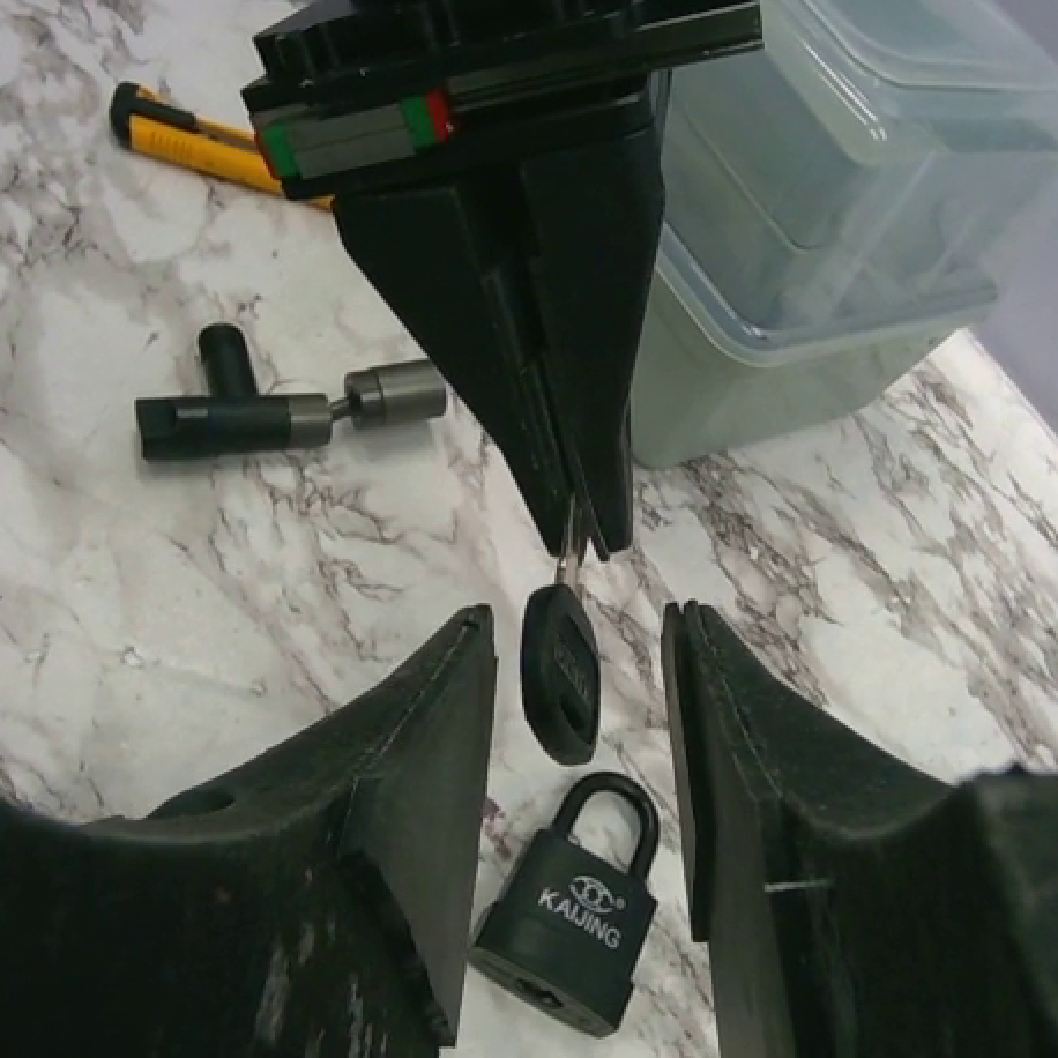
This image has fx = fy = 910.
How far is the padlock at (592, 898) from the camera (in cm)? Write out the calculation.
Physical span: about 5.2 cm
Edges: (518, 861), (648, 926)
Span in the image = sqrt((648 - 518)^2 + (926 - 861)^2) = 145 px
Depth = focal length * physical span / span in the image = 910 * 5.2 / 145 = 32.6 cm
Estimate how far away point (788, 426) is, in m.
0.511
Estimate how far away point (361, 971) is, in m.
0.071
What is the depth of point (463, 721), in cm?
11.5
